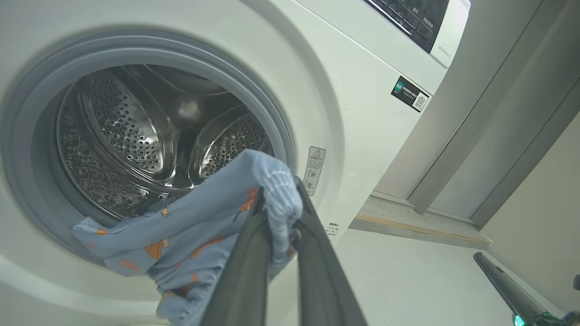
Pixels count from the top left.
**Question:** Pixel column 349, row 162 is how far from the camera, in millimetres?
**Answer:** 324 mm.

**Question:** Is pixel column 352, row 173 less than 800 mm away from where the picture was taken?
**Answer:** Yes.

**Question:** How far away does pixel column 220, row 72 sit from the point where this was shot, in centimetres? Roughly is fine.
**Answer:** 23 cm.

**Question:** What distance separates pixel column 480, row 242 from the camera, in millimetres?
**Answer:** 1712 mm.

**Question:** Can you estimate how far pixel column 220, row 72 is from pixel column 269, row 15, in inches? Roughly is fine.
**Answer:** 3 in.

